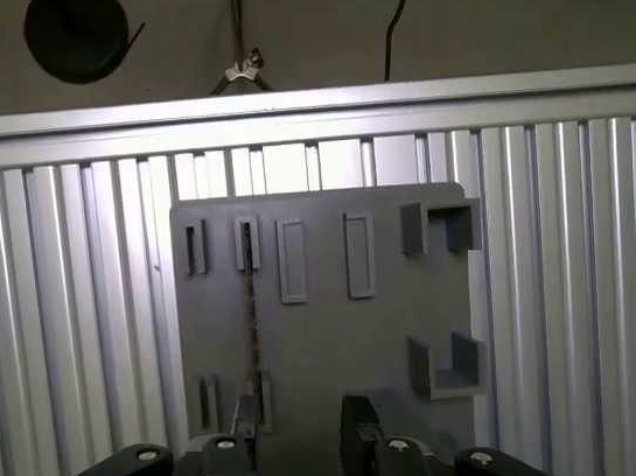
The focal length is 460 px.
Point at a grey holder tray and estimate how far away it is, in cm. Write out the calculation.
Pixel: (362, 293)
Opposite edges: (182, 351), (469, 330)
Span in pixels = √((469 − 182)² + (351 − 330)²) = 288 px
Real span ≈ 20.5 cm
Distance = focal length × real span / span in pixels = 460 × 20.5 / 288 = 32.7 cm
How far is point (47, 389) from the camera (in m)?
0.326
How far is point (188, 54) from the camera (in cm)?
109.8
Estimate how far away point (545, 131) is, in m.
0.330
